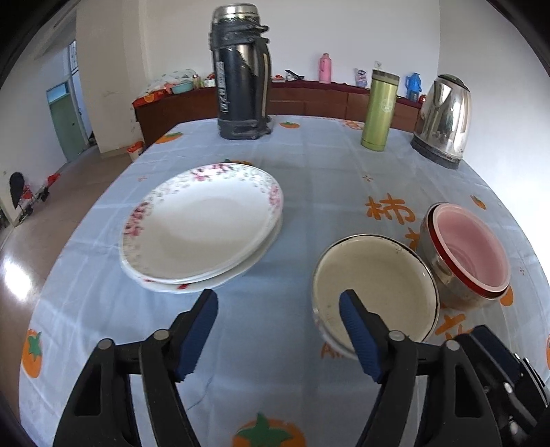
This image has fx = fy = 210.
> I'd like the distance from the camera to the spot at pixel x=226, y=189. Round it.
26 cm
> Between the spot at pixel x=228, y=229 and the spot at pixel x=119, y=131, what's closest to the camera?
the spot at pixel x=228, y=229
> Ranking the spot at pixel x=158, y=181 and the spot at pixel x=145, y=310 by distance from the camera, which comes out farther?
the spot at pixel x=158, y=181
